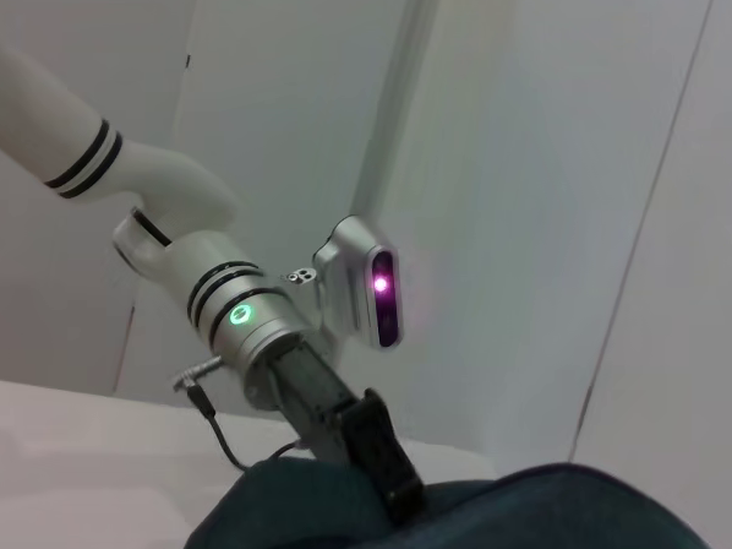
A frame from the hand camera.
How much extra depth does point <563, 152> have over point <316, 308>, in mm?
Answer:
356 millimetres.
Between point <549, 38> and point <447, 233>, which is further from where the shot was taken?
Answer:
Point <447, 233>.
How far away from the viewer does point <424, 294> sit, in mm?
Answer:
1128 millimetres.
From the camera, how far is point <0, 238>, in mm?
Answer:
1470 millimetres.
